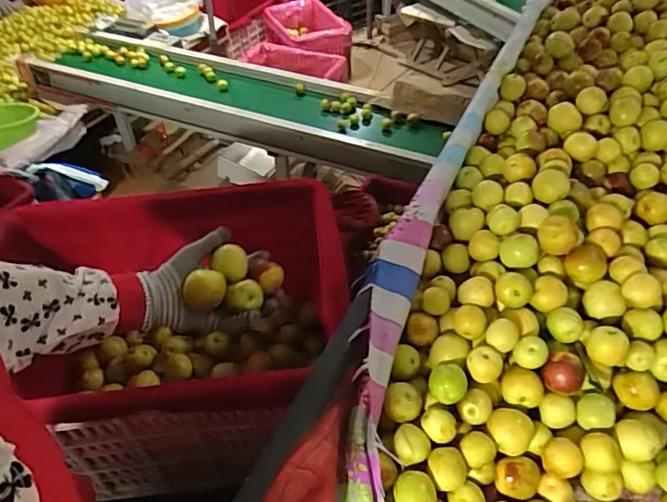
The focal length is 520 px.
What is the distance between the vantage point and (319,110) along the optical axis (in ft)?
5.52

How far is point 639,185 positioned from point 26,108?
1.81 metres

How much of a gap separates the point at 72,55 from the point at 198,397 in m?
1.76

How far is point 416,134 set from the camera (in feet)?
4.99

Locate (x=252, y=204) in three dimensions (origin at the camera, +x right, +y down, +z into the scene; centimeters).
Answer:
(-12.5, -7.2, 79.8)

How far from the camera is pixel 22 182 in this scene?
1.56 m

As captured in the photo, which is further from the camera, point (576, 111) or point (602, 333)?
point (576, 111)

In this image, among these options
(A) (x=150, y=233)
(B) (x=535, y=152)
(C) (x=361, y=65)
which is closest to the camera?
(B) (x=535, y=152)

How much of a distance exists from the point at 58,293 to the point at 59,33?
200.6 cm

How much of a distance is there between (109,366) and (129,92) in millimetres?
1191

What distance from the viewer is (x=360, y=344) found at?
0.52m

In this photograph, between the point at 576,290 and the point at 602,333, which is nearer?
the point at 602,333

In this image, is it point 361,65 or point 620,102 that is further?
point 361,65

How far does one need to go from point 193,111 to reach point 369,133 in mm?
559

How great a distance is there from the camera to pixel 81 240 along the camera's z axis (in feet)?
2.51

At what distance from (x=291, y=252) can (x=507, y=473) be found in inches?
18.22

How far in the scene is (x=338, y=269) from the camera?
675mm

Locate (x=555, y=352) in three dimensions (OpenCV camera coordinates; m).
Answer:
(0.221, 0.101, 0.513)

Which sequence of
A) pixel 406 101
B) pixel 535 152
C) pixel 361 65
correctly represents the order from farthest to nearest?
1. pixel 361 65
2. pixel 406 101
3. pixel 535 152

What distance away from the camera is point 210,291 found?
1.875 ft

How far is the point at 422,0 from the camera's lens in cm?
215.9

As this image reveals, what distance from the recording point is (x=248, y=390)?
558 millimetres

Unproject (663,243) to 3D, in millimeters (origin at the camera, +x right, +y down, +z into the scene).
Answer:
(365, -9, 569)
